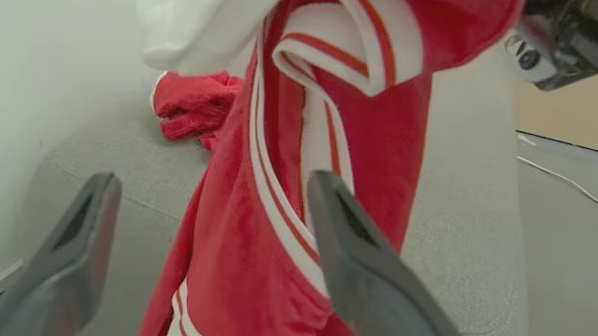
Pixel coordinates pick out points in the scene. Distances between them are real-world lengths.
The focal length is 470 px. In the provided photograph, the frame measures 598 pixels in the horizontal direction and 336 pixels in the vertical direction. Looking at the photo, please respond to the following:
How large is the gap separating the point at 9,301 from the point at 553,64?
0.225 m

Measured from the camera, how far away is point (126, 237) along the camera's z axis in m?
0.478

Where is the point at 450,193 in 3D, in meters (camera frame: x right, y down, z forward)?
(0.169, 0.028, 0.575)

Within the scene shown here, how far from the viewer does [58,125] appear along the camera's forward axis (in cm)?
67.2

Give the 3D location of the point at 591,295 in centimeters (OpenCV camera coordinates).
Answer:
(56.3, 24.8, 102.8)

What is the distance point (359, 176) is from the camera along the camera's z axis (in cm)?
17.9

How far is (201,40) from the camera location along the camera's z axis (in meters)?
0.139

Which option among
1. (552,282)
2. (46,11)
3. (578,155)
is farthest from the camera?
(578,155)

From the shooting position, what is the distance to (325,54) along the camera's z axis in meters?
0.145

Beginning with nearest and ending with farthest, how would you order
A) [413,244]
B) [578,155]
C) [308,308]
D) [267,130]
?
1. [267,130]
2. [308,308]
3. [413,244]
4. [578,155]

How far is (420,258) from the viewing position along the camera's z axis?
47.6 cm

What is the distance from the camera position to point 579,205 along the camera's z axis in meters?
1.342

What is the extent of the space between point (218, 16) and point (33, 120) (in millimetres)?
605

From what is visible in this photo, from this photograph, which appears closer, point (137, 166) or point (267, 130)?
point (267, 130)

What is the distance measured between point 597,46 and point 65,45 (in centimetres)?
65.4

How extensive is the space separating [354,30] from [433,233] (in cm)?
40.1

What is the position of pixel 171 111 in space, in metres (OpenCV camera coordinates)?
(-0.156, -0.070, 0.551)

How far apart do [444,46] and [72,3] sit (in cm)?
65.0

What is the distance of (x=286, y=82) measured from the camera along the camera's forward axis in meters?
0.168

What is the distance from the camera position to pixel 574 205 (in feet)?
4.393

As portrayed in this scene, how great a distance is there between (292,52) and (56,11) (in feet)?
1.965

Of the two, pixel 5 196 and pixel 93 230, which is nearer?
pixel 93 230

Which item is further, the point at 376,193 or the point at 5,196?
the point at 5,196
